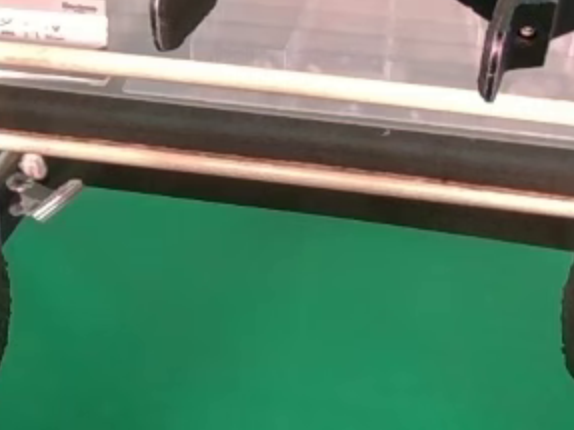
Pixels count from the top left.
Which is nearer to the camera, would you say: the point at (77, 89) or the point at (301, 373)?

the point at (301, 373)

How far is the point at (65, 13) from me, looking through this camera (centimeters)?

102.5 centimeters

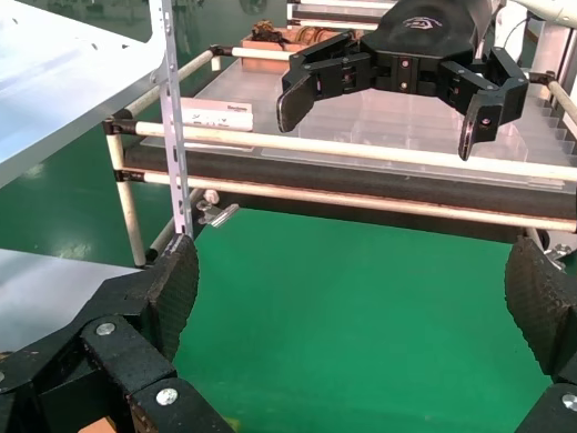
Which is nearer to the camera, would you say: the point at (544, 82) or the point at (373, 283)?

the point at (373, 283)

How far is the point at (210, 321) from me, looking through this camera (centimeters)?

62.7 centimeters

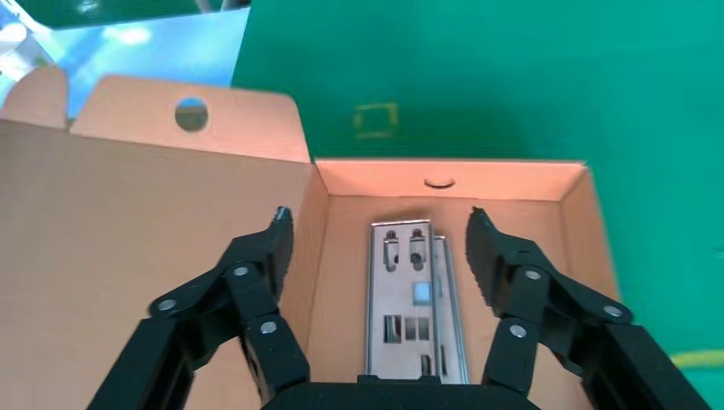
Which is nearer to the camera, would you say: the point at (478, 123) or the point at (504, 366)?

the point at (504, 366)

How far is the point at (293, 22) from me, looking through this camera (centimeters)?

39.8 centimeters

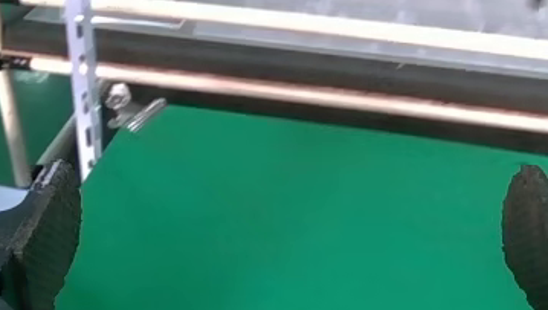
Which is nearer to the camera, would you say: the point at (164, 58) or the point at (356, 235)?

the point at (356, 235)

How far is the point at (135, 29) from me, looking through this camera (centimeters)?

102.0 centimeters

